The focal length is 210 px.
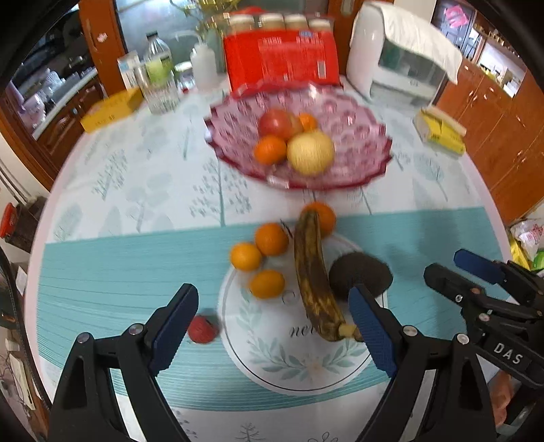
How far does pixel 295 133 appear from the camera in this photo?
28.8 cm

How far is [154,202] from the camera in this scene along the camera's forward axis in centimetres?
27.8

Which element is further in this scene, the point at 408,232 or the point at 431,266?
the point at 408,232

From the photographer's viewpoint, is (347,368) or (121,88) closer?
(347,368)

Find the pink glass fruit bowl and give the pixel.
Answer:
(357,170)

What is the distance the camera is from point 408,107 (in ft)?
1.42

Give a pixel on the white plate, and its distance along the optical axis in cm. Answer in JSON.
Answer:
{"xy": [272, 360], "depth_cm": 19.6}

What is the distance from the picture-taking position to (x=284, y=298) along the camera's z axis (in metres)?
0.23

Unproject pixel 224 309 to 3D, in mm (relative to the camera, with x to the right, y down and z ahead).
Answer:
(-52, 88, 219)

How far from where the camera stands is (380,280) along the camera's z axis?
0.20 metres

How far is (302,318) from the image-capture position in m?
0.22

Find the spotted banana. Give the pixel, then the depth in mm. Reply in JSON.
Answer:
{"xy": [315, 279], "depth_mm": 205}

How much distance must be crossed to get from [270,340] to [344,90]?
0.59 metres

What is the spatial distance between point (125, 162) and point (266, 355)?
1.320ft

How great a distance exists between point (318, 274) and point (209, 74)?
20.45 inches

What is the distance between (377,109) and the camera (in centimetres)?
41.8

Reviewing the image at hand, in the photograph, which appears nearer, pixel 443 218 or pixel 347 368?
pixel 347 368

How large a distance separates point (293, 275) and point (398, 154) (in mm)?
325

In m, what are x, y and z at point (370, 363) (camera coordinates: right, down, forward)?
(0.118, 0.158, 0.191)

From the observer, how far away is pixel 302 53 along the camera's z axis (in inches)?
13.50
